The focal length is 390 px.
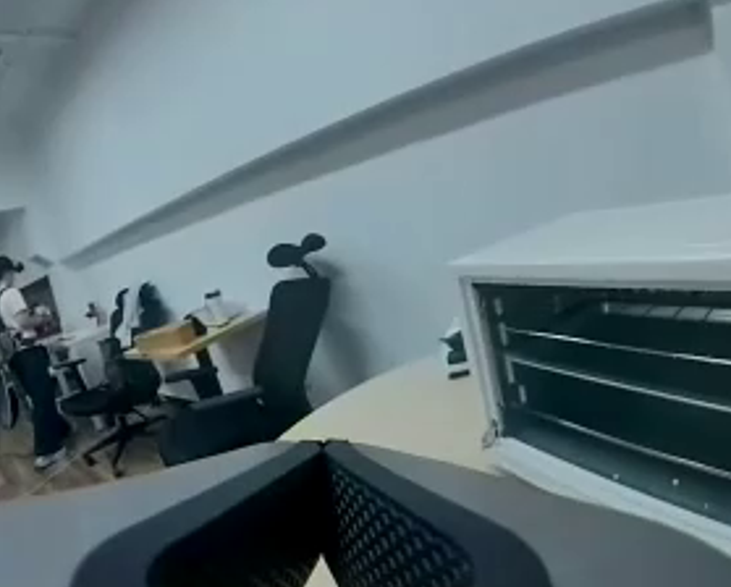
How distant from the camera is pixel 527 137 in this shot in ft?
3.95

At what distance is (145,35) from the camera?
1755mm

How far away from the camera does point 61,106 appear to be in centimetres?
246.5

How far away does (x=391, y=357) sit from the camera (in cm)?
174.4

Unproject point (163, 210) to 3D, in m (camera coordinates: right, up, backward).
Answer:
(-1.182, 0.473, -2.123)

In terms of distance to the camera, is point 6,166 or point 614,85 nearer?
point 614,85

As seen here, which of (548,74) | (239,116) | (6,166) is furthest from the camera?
(6,166)

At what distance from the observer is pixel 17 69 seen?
214.2cm

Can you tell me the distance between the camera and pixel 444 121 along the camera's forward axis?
1321 millimetres

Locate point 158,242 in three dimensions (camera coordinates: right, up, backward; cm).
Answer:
(-135.7, 32.1, -239.0)

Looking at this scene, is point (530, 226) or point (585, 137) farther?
point (530, 226)

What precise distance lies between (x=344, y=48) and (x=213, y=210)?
116.6 cm

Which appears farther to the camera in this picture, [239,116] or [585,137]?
[239,116]

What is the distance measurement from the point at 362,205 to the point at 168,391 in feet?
6.26

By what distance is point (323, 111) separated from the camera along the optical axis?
1394 millimetres

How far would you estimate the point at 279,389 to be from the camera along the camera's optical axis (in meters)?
1.49

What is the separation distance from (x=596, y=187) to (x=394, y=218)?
28.84 inches

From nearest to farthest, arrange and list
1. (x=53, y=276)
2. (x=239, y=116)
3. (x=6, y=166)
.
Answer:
1. (x=239, y=116)
2. (x=6, y=166)
3. (x=53, y=276)

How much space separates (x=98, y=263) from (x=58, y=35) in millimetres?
1866

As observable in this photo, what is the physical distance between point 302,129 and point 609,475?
1.47 meters

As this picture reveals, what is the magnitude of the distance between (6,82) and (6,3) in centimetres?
98.5

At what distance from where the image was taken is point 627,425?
1.227 feet

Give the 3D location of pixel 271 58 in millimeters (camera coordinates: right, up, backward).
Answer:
(-377, 956, -1428)
